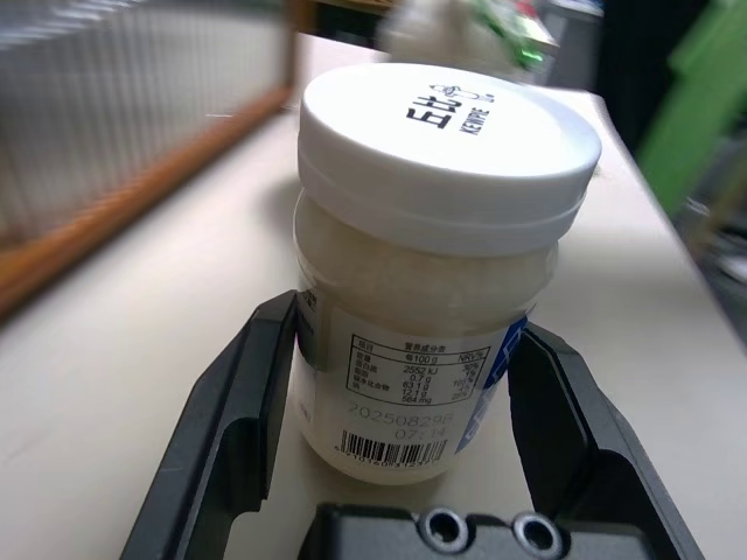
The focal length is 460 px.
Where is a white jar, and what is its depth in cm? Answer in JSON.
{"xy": [445, 175], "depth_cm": 6.5}
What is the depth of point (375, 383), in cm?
9.2
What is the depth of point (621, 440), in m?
0.072
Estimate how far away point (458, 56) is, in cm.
19.6
